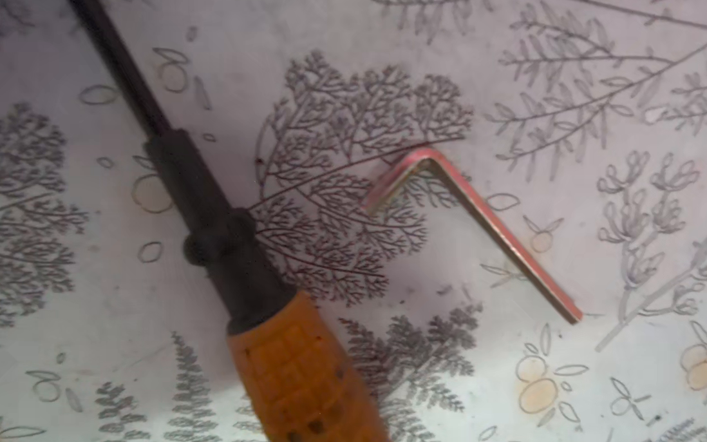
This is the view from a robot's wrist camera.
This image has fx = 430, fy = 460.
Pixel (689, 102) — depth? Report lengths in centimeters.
11.1 cm.
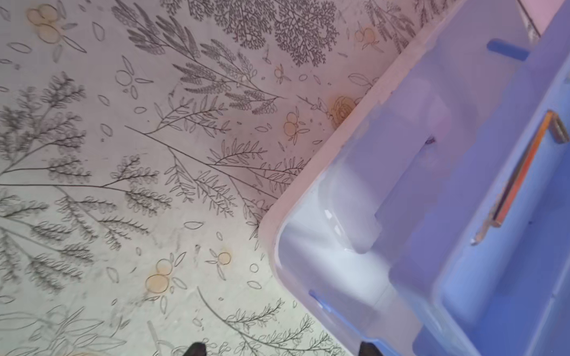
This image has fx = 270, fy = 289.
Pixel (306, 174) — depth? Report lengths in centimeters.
20.5 cm.
